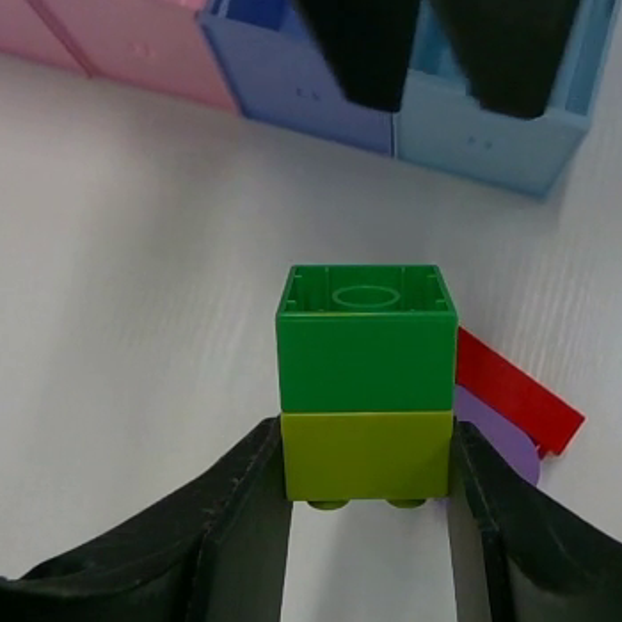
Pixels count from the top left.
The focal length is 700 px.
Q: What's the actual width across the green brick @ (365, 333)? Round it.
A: 3cm
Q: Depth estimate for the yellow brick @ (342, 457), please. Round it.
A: 13cm
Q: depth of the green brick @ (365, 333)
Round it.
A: 12cm
